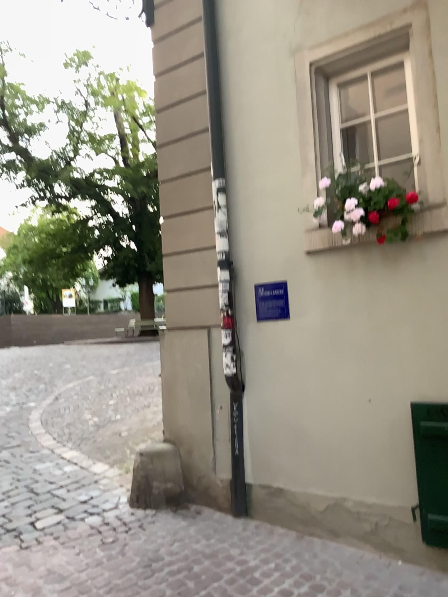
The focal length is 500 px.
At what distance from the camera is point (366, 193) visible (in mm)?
3049

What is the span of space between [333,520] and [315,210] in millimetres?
2088

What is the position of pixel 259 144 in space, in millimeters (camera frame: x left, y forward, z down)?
(-256, 3736, -1142)

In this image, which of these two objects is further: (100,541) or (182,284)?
(182,284)

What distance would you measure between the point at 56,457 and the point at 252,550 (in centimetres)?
250

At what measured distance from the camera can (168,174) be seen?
4.24 metres

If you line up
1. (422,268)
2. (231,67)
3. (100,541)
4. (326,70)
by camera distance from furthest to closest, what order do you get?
(231,67)
(326,70)
(100,541)
(422,268)

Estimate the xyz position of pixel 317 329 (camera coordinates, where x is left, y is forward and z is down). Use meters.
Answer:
(-0.64, 3.42, 0.22)

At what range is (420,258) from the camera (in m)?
3.05

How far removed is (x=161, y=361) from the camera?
13.7 feet

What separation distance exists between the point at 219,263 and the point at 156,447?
1628 millimetres

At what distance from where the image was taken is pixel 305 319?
348 cm

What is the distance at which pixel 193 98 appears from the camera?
160 inches

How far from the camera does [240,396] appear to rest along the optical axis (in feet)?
12.1

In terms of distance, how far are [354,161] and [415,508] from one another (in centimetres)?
231

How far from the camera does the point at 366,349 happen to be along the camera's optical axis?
127 inches

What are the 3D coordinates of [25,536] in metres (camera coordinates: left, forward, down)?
(1.37, 3.42, 1.65)

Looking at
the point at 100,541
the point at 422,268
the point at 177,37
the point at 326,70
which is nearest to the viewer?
the point at 422,268

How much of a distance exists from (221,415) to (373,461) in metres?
1.19

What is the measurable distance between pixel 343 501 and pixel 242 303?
1527 mm

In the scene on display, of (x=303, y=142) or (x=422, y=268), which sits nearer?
(x=422, y=268)

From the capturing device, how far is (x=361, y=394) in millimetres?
3227

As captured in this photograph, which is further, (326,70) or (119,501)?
(119,501)
